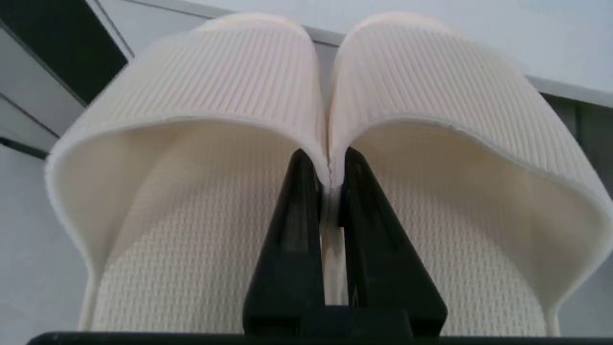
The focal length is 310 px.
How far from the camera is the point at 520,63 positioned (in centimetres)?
25.0

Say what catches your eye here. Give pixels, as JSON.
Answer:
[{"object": "cream slippers", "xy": [192, 144]}]
